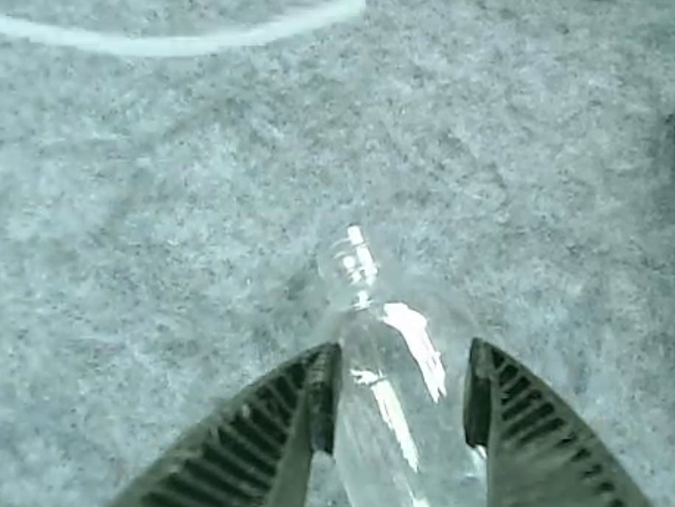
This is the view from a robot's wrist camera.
**Question:** Identify the one closer to the camera: the point at column 436, row 473 or the point at column 211, row 196. Tell me briefly.
**Answer:** The point at column 436, row 473 is closer.

**Question:** The point at column 436, row 473 and the point at column 248, row 436: distance in m? Tell me briefly.
**Answer:** ~0.076 m

**Question:** Give me the depth of the point at column 42, row 460. I need it in m. Tell me briefly.
**Answer:** The camera is 0.170 m from the point at column 42, row 460.

